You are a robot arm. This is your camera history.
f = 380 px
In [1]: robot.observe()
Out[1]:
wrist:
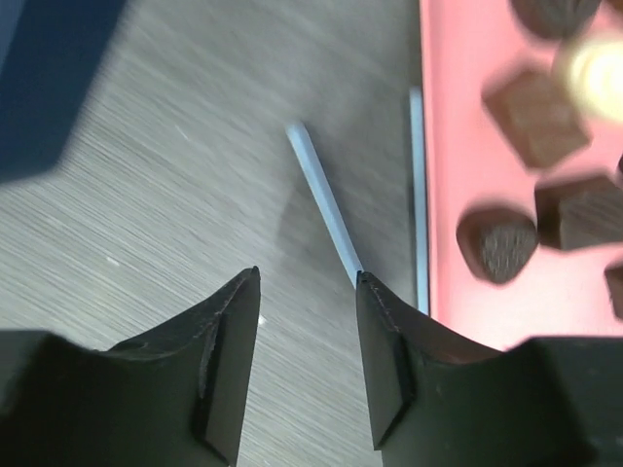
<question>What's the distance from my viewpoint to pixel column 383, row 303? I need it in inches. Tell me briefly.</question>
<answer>Roughly 4.1 inches.</answer>
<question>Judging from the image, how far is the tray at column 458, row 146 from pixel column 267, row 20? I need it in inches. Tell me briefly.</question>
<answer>3.5 inches</answer>
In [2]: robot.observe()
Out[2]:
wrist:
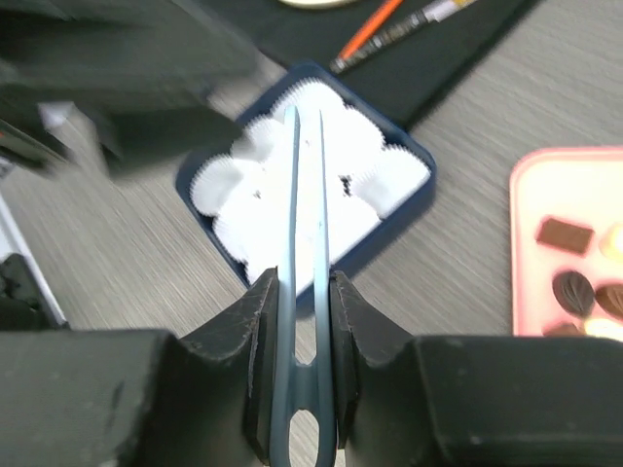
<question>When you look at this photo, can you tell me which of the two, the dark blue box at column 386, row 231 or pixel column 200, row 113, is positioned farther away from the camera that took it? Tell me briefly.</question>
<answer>The dark blue box at column 386, row 231 is further away.</answer>
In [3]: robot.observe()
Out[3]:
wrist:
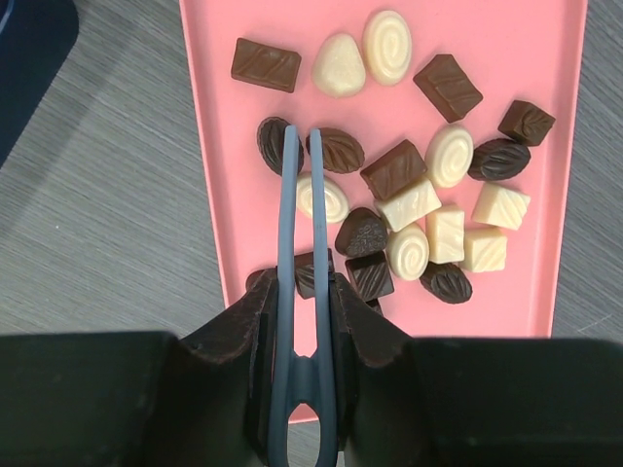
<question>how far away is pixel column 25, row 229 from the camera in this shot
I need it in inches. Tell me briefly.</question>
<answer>Its depth is about 8.8 inches.</answer>
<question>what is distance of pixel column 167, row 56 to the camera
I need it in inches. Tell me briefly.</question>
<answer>Approximately 8.1 inches.</answer>
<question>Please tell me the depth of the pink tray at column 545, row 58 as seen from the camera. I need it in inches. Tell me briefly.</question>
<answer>8.8 inches.</answer>
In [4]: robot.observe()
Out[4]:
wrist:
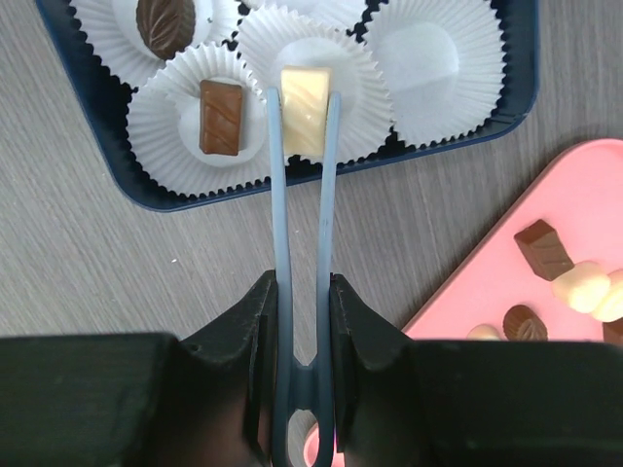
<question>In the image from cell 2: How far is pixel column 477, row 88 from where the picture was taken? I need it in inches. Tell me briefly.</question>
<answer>Maybe 14.5 inches.</answer>
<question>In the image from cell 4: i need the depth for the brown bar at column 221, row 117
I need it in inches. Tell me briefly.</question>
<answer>It's about 7.3 inches away.</answer>
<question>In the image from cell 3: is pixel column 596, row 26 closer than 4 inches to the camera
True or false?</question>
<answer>false</answer>
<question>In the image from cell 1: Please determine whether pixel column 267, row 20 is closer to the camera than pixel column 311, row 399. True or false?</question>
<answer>true</answer>
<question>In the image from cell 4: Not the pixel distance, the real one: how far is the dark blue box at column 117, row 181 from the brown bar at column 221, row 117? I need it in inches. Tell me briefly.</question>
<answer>2.3 inches or so.</answer>
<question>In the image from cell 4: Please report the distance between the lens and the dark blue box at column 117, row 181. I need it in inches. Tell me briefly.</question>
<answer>6.1 inches from the camera.</answer>
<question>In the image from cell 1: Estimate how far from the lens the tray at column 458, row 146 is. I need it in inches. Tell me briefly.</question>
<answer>It's roughly 5.8 inches from the lens.</answer>
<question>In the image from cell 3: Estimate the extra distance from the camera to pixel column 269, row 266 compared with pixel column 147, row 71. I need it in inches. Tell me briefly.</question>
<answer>Looks like 1.4 inches.</answer>
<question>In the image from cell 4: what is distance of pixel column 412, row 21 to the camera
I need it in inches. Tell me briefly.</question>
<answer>Approximately 7.2 inches.</answer>
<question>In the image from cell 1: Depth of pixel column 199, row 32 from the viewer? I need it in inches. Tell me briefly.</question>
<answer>About 5.9 inches from the camera.</answer>
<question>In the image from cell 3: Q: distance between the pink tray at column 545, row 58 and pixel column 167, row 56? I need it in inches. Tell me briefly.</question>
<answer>Approximately 8.6 inches.</answer>
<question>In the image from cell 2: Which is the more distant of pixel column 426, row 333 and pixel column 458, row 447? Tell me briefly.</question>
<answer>The more distant is pixel column 426, row 333.</answer>
